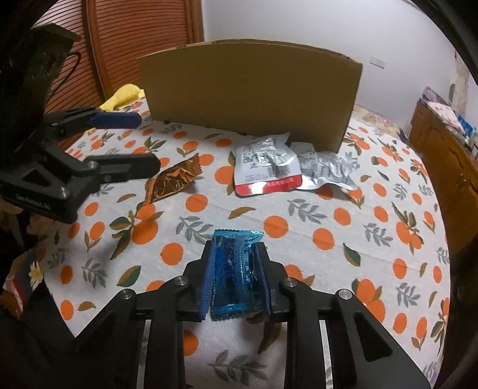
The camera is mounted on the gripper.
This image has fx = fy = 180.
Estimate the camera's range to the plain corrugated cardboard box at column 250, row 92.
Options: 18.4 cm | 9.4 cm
18.4 cm
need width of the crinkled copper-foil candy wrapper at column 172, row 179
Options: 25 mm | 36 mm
25 mm
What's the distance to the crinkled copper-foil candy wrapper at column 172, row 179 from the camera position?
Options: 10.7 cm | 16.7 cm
16.7 cm
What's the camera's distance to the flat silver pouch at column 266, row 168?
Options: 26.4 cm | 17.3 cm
17.3 cm
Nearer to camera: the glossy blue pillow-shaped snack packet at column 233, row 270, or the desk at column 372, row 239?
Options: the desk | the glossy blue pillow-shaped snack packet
the glossy blue pillow-shaped snack packet
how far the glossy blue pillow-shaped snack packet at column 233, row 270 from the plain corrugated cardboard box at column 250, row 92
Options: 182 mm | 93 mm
182 mm
